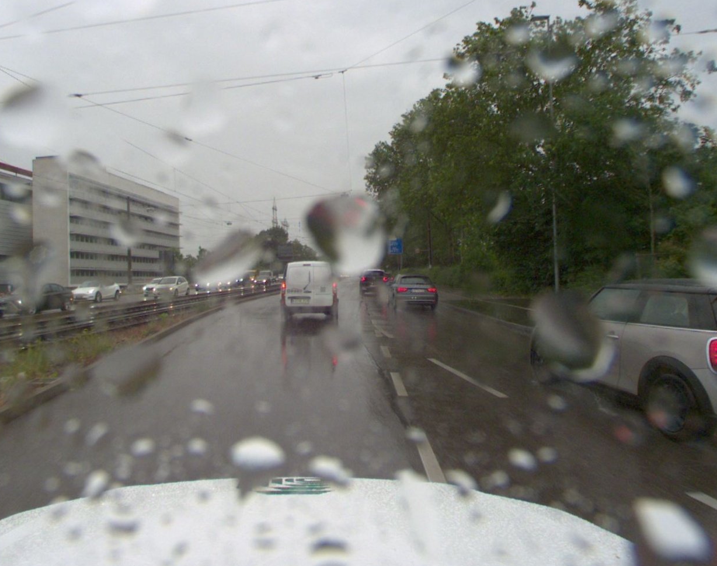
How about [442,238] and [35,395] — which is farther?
[442,238]

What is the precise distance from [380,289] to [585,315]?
2758cm

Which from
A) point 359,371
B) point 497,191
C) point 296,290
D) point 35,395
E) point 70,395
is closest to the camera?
point 35,395

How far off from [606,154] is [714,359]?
1753 cm

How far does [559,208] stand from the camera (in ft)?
76.7

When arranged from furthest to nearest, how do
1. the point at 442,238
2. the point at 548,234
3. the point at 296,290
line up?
the point at 442,238
the point at 548,234
the point at 296,290

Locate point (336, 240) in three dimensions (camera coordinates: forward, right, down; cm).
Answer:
(1637, -73, -121)

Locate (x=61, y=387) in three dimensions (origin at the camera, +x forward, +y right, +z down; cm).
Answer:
(661, -370, 128)

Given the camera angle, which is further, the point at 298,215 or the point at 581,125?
the point at 581,125

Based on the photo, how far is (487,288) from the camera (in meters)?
35.8

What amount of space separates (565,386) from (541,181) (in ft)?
56.6

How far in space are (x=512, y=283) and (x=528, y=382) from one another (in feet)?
74.3

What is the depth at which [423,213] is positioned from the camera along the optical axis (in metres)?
61.1

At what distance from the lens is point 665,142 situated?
72.8ft

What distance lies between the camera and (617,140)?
20832mm

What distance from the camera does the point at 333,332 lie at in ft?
53.8

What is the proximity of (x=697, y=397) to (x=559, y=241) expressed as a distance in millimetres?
19813

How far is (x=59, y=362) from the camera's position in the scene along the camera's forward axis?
956cm

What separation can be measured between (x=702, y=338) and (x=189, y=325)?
12407 mm

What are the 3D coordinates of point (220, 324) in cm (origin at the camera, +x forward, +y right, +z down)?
(1580, -399, 118)

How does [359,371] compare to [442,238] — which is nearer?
[359,371]

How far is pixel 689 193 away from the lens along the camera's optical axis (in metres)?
21.2

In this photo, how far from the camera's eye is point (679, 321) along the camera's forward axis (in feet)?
18.9
